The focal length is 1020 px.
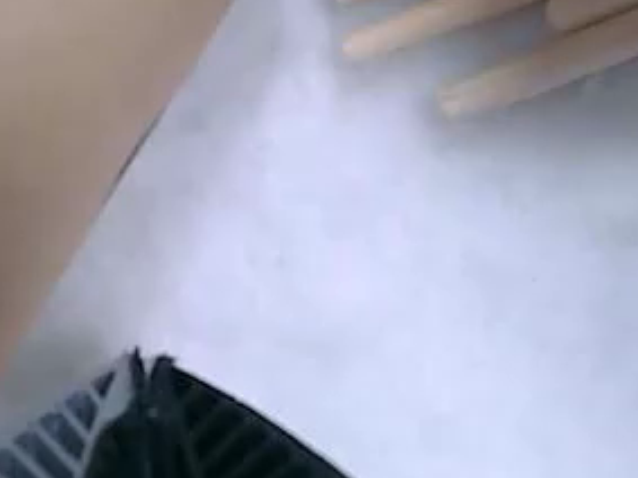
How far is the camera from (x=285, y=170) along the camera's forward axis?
0.147m

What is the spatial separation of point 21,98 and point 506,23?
6.9cm

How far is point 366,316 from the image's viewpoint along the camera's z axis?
0.141 metres

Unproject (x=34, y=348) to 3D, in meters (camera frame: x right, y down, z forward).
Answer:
(-0.044, 0.017, 0.154)

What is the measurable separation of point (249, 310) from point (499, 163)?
40 mm

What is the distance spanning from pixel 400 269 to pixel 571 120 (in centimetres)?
3.0

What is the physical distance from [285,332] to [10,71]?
0.196 ft

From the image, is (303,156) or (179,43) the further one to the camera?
(303,156)

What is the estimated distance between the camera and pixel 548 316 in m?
0.138

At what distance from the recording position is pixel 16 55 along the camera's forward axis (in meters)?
0.101

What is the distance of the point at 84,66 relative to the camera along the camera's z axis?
10.7 cm

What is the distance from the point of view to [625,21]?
0.135m

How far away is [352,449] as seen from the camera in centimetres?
14.2

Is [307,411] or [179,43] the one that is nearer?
[179,43]

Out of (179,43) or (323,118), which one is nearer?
(179,43)

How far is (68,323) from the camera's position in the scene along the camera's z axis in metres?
0.151

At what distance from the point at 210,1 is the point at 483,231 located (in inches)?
1.89

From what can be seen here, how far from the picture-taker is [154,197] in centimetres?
15.1

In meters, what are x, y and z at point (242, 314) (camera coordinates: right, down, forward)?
(-0.011, 0.011, 0.147)

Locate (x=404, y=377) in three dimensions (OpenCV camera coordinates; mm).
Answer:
(11, 19, 140)

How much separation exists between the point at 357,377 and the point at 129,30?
59 mm
